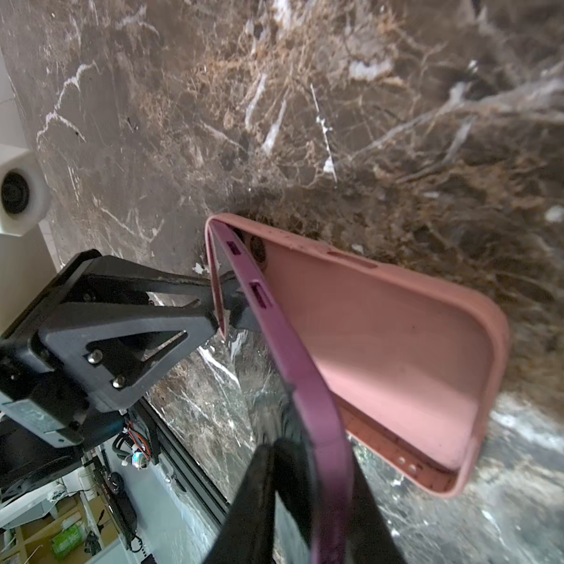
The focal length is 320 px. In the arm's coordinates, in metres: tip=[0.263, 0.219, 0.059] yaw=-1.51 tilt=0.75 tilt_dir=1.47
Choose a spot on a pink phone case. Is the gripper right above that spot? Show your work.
Pink phone case: at (398, 355)
Going straight down, the gripper lands at: (381, 381)
Gap right in the picture ≈ 0.006 m
Gap up in the picture ≈ 0.014 m
Picture right, in the arm's axes = (cos(yaw), sin(yaw)) = (cos(-1.51), sin(-1.51)) = (0.061, -0.998)
Picture up, in the arm's axes = (-sin(yaw), cos(yaw)) = (0.998, 0.061)
Move = gap right * picture right + gap up * picture up = 0.006 * (0.061, -0.998) + 0.014 * (0.998, 0.061) = (0.014, -0.005) m
Target = tip + move = (0.263, 0.219) + (0.014, -0.005) = (0.277, 0.214) m
Length of the move = sqrt(0.014^2 + (-0.005)^2) = 0.015 m
Lined up (within 0.02 m)? 0.015 < 0.02, so yes
